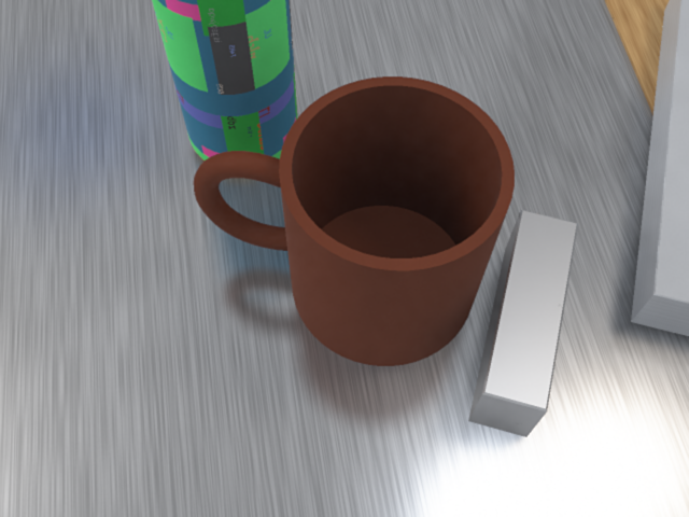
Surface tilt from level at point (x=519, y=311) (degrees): 0°
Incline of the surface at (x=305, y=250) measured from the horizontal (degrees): 90°
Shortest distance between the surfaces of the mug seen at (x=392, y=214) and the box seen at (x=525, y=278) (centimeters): 0.9 cm
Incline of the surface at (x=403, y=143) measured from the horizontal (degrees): 90°
